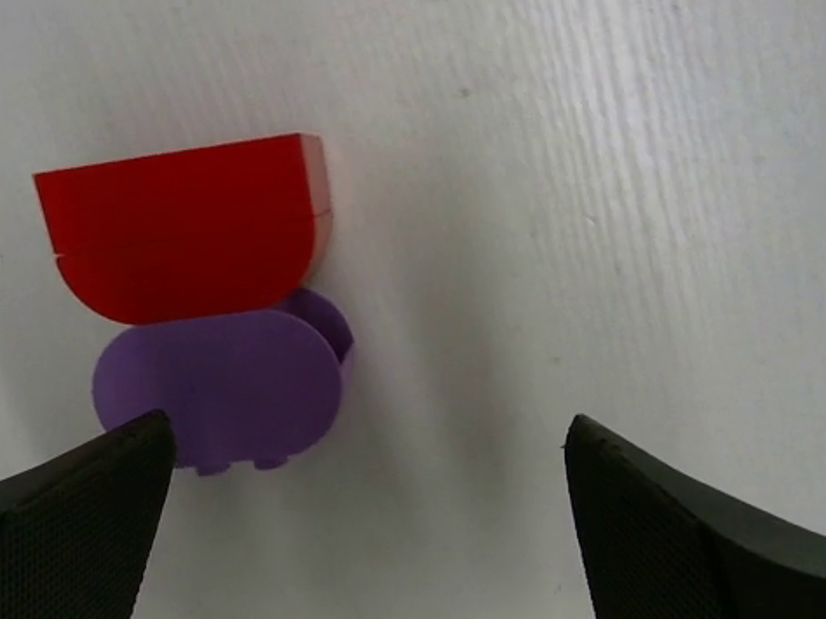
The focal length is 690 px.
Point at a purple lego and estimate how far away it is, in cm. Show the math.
Pixel: (248, 386)
Edges: (212, 318), (243, 459)
Span in the image = √((243 − 212)² + (459 − 318)²) = 144 px
True span ≈ 3.7 cm
Depth = focal length × true span ÷ span in the image = 690 × 3.7 ÷ 144 = 17.7 cm
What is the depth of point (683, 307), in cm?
18.8
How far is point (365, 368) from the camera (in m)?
0.197
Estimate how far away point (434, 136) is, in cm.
17.9
